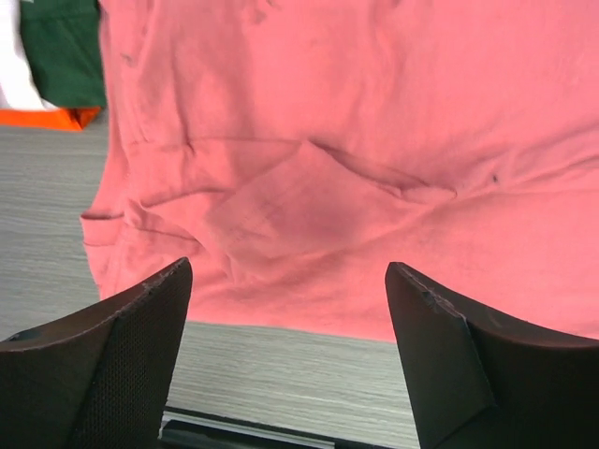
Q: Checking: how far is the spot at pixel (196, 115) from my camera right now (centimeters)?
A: 25.5 cm or so.
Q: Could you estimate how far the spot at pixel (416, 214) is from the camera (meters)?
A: 0.236 m, roughly.
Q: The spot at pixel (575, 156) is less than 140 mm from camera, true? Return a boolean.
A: False
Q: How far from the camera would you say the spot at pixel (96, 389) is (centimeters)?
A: It's 7.8 cm away.
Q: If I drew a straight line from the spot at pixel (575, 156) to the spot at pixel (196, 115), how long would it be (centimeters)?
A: Approximately 24.0 cm.
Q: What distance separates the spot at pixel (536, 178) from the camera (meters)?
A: I'd estimate 0.219 m.
